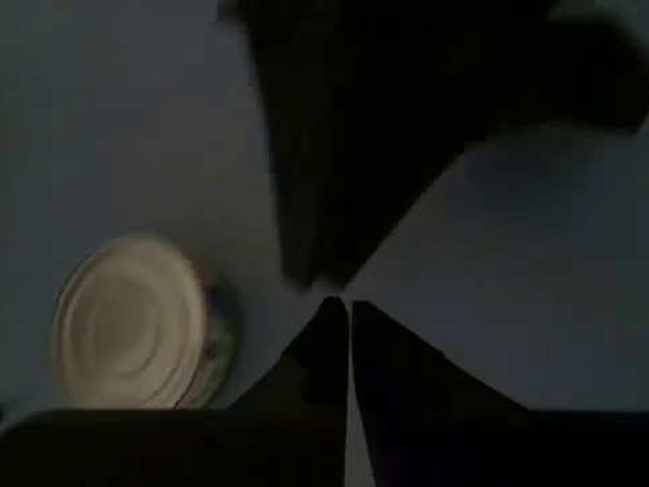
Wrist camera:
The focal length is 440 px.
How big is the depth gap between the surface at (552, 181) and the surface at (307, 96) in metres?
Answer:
The camera's distance to the surface at (552, 181) is greater than its distance to the surface at (307, 96) by 0.076 m.
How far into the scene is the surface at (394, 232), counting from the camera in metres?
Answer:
The surface at (394, 232) lies at roughly 0.193 m from the camera.
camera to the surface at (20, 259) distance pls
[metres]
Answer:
As far as I can tell, the surface at (20, 259) is 0.262 m from the camera.
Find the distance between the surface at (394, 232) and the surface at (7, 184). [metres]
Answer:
The straight-line distance between the surface at (394, 232) and the surface at (7, 184) is 0.256 m.
